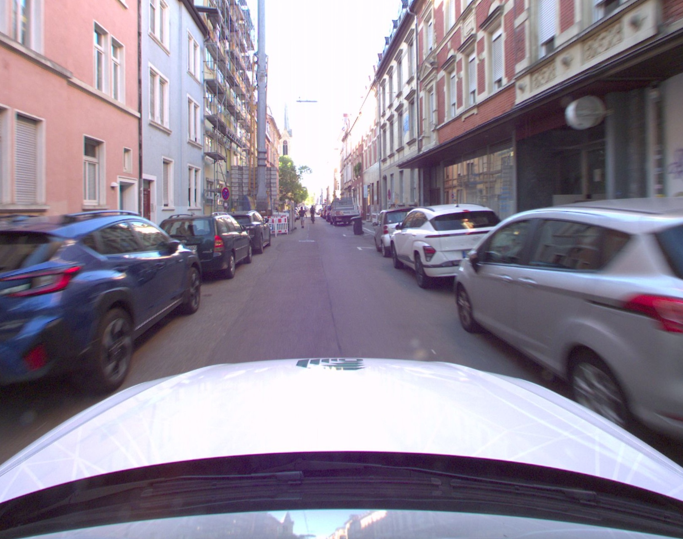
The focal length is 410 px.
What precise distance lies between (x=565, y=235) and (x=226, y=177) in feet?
90.5

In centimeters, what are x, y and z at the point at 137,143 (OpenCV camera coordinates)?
(-726, -440, 1367)

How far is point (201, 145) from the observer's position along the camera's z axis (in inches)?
820

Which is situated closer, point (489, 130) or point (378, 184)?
point (489, 130)

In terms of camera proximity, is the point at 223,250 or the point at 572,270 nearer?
the point at 572,270

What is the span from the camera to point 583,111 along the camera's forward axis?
23.5ft

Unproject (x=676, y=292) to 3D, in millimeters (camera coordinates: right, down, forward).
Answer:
(1835, 103, 2377)

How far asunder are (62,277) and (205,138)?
66.5 ft

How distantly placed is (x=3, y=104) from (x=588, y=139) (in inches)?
530

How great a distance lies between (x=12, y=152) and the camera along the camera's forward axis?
25.2ft

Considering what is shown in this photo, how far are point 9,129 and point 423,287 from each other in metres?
8.79

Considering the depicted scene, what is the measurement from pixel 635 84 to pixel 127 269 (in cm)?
826

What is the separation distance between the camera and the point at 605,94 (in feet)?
23.6

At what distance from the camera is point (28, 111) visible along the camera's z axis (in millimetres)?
7994

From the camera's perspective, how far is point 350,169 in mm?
59213

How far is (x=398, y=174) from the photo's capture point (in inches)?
1052

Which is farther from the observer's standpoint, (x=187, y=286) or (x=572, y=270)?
(x=187, y=286)

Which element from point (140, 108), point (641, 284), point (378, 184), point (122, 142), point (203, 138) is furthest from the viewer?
point (378, 184)

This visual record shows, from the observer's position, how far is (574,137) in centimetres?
1266

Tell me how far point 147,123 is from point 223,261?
920 cm

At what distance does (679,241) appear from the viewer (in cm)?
247

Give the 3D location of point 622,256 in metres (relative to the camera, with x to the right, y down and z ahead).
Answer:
(1.78, -0.10, 2.70)

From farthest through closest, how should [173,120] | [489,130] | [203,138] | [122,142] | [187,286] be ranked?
[203,138] > [173,120] > [122,142] > [489,130] > [187,286]
